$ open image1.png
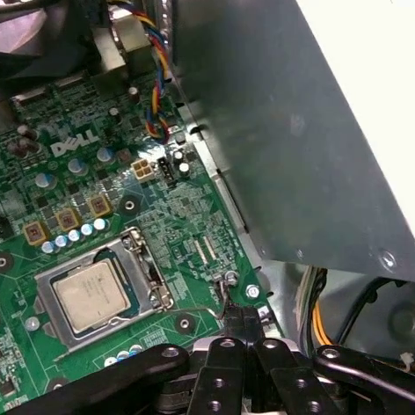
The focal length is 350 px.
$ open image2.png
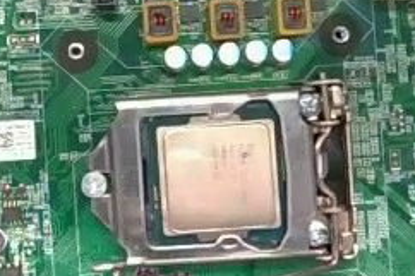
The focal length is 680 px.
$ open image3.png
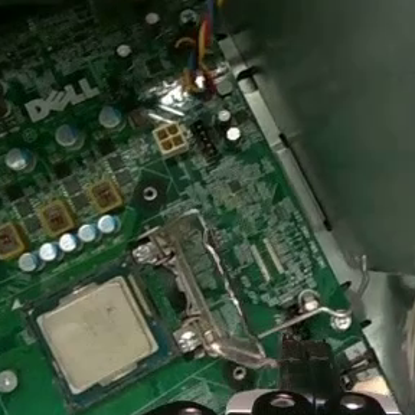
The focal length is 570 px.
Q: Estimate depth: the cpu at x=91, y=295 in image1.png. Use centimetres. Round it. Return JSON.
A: {"estimate_cm": 19}
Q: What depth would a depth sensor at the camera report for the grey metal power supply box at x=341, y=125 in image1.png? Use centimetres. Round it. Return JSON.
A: {"estimate_cm": 8}
